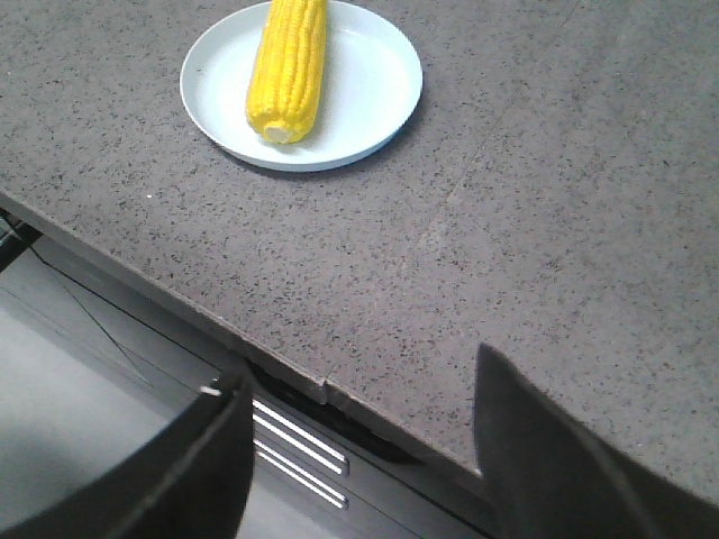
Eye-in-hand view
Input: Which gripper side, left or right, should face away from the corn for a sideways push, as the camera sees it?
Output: Right.
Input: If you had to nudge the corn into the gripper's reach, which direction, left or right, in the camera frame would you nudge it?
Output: Right.
